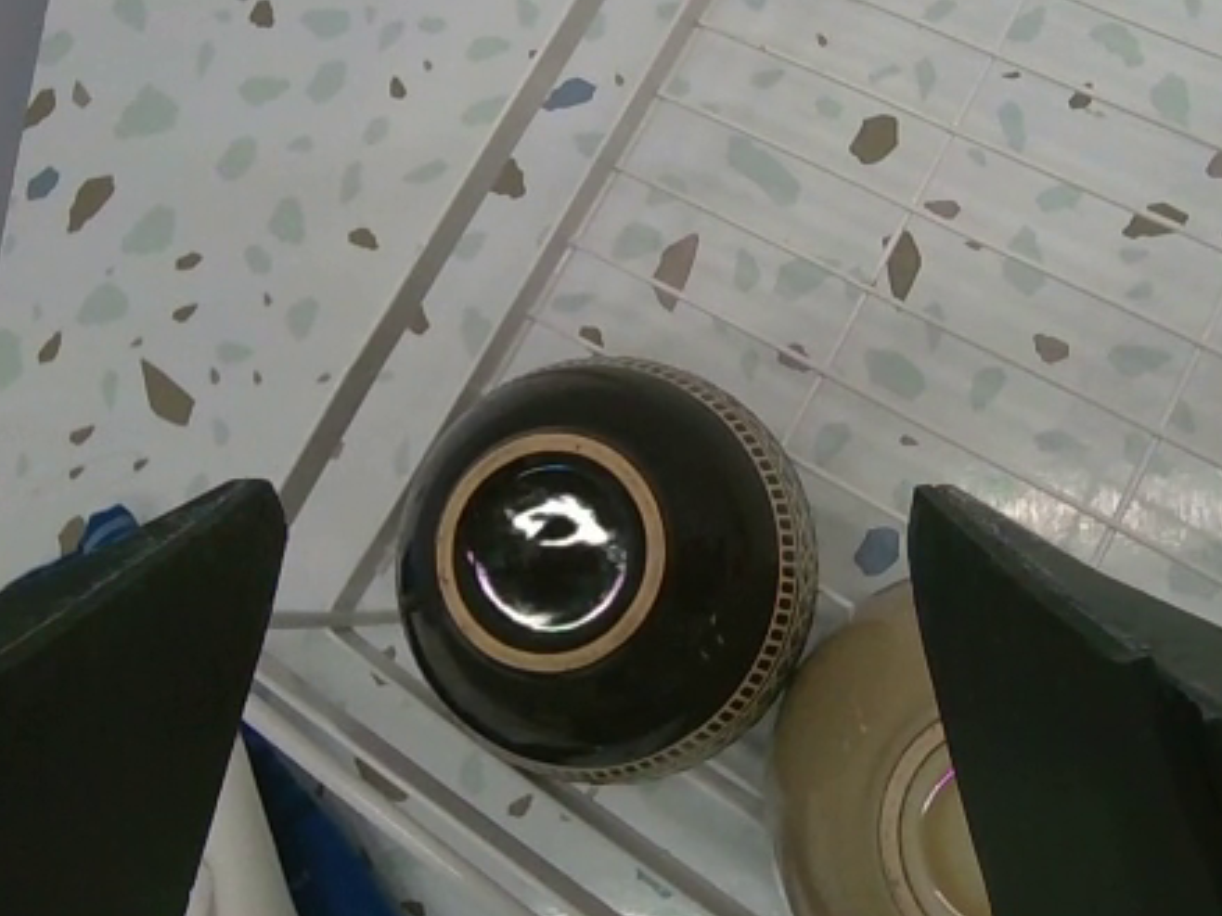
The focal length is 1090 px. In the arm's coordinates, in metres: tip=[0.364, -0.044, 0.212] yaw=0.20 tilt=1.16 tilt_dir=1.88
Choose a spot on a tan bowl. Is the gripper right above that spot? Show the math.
Tan bowl: pixel (878, 864)
Going straight down, the gripper lands at: (713, 573)
Gap right in the picture: about 0.033 m
Gap up in the picture: about -0.058 m
Picture right, in the arm's axes = (cos(yaw), sin(yaw)) = (cos(0.20), sin(0.20)) = (0.980, 0.199)
Picture up, in the arm's axes = (-sin(yaw), cos(yaw)) = (-0.199, 0.980)
Move = gap right * picture right + gap up * picture up = 0.033 * (0.980, 0.199) + (-0.058) * (-0.199, 0.980) = (0.044, -0.050) m
Goal = tip + move = (0.364, -0.044) + (0.044, -0.050) = (0.408, -0.094) m
Distance to move = sqrt(0.044^2 + (-0.050)^2) = 0.067 m
Lined up (within 0.02 m)? 0.067 >= 0.02, so no
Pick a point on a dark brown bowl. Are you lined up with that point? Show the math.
Dark brown bowl: pixel (608, 558)
Going straight down, the gripper lands at: (713, 573)
Gap right in the picture: about -0.021 m
Gap up in the picture: about 0.003 m
Picture right, in the arm's axes = (cos(yaw), sin(yaw)) = (cos(0.20), sin(0.20)) = (0.980, 0.199)
Picture up, in the arm's axes = (-sin(yaw), cos(yaw)) = (-0.199, 0.980)
Move = gap right * picture right + gap up * picture up = -0.021 * (0.980, 0.199) + 0.003 * (-0.199, 0.980) = (-0.021, -0.001) m
Goal = tip + move = (0.364, -0.044) + (-0.021, -0.001) = (0.343, -0.045) m
Distance to move = sqrt((-0.021)^2 + (-0.001)^2) = 0.021 m
Lined up (within 0.02 m)? 0.021 >= 0.02, so no
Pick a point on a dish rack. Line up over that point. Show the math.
Dish rack: pixel (1064, 157)
Going straight down, the gripper lands at: (713, 573)
Gap right in the picture: about 0.101 m
Gap up in the picture: about 0.136 m
Picture right, in the arm's axes = (cos(yaw), sin(yaw)) = (cos(0.20), sin(0.20)) = (0.980, 0.199)
Picture up, in the arm's axes = (-sin(yaw), cos(yaw)) = (-0.199, 0.980)
Move = gap right * picture right + gap up * picture up = 0.101 * (0.980, 0.199) + 0.136 * (-0.199, 0.980) = (0.072, 0.153) m
Goal = tip + move = (0.364, -0.044) + (0.072, 0.153) = (0.436, 0.109) m
Distance to move = sqrt(0.072^2 + 0.153^2) = 0.169 m
Lined up before the move (within 0.02 m)? 0.169 >= 0.02, so no
